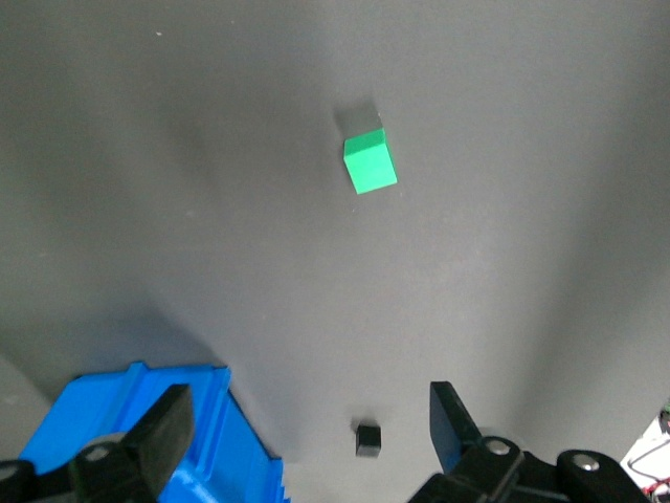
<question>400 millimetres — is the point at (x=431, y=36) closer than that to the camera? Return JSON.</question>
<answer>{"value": true}</answer>
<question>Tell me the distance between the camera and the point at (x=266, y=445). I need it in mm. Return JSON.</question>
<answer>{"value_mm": 688}</answer>
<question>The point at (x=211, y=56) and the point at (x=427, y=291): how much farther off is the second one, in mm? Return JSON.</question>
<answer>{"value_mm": 143}</answer>
